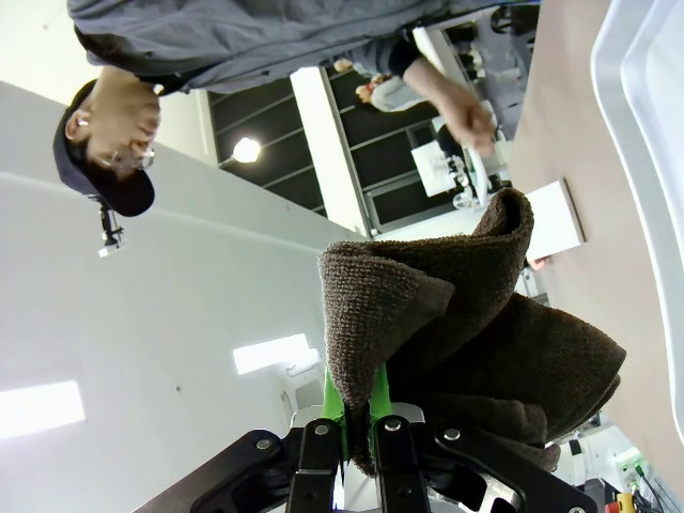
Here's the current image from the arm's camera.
What's the distance from my viewpoint to the spot at pixel [285, 306]? [m] A rough figure will do. Answer in JSON.
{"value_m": 3.4}
From this vantage point, how far off is the spot at pixel [579, 192]? [m] A rough figure will do. Answer in JSON.
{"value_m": 0.5}
Checking: how far is the spot at pixel [237, 322] from my camera right now? [m] A rough figure will do. Answer in JSON.
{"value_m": 2.7}
Looking at this photo, what's the depth of the spot at pixel [295, 381]? [m] A rough figure will do. Answer in JSON.
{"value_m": 3.1}
What's the distance from my viewpoint to the spot at pixel [74, 321]? [m] A rough figure will do. Answer in JSON.
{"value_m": 1.5}
